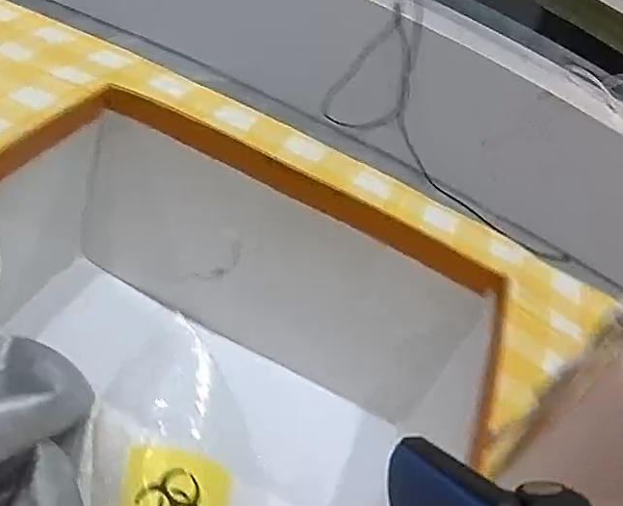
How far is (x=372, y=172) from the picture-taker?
604mm

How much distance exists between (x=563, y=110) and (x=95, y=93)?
1235 millimetres

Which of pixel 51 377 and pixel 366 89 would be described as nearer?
pixel 51 377

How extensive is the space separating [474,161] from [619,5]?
0.52 metres

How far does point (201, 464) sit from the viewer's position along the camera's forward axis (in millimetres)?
263

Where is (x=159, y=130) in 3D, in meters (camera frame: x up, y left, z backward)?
(0.058, 0.071, -0.331)

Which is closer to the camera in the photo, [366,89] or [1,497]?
[1,497]

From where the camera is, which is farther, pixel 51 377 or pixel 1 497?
pixel 51 377

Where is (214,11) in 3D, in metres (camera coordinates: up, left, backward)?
(0.528, 0.198, -1.503)

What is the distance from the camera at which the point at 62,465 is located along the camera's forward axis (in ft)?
0.83

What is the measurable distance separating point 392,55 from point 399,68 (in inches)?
1.22

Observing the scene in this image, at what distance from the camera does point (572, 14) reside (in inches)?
59.73

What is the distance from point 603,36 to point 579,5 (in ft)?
0.29

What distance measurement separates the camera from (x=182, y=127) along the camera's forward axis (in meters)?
0.33

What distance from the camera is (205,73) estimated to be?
5.099 ft

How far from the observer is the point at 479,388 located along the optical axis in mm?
271

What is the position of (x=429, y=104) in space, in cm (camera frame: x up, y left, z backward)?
(30.2, -25.0, -145.6)

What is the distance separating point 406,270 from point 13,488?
0.19 m

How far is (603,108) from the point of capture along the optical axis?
1.42 metres

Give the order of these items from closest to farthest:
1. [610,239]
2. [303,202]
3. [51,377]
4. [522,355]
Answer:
[51,377] → [303,202] → [522,355] → [610,239]

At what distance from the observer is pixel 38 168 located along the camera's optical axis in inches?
11.56

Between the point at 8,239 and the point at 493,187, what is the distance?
131.2 cm

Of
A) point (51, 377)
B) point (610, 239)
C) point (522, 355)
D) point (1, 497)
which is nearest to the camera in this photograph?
point (1, 497)
